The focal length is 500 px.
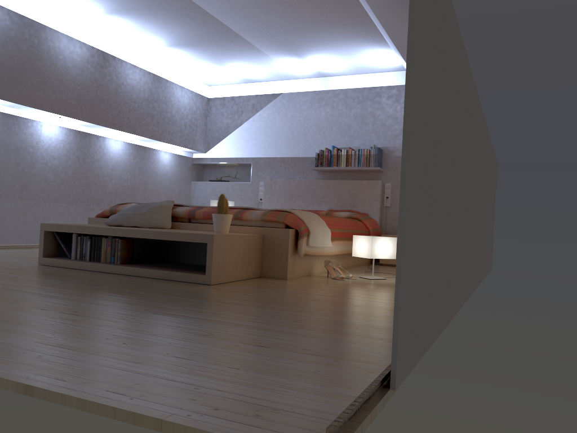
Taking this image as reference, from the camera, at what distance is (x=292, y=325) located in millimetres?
1958

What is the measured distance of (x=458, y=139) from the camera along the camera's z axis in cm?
220

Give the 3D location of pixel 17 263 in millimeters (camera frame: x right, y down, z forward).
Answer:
(-1979, 344, 3652)

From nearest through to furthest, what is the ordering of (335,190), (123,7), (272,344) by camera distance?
(272,344) < (123,7) < (335,190)

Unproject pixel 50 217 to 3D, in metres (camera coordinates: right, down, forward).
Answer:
(-2.52, 0.01, 5.30)

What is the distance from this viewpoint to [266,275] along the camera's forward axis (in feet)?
11.7

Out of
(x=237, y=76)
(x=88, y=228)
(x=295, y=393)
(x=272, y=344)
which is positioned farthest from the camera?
(x=237, y=76)

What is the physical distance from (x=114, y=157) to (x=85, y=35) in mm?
1424

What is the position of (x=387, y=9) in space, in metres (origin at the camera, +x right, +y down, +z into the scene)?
(0.66, -1.37, 3.33)

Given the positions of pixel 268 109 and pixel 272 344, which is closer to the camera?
pixel 272 344

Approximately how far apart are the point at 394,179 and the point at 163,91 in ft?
10.5

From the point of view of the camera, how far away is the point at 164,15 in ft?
16.2

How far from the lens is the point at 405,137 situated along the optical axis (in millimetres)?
1235

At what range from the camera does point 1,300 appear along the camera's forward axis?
2153 millimetres

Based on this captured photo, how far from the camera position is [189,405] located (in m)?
1.06

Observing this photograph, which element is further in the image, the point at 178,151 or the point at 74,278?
the point at 178,151

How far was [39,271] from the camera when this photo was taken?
10.7 feet

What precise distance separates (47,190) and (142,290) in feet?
10.5

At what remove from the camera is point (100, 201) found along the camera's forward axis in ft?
19.4

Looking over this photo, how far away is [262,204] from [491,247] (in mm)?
3071

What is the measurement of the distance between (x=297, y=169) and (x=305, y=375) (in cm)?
562

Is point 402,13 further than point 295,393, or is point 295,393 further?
point 402,13

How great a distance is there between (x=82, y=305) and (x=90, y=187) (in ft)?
13.0
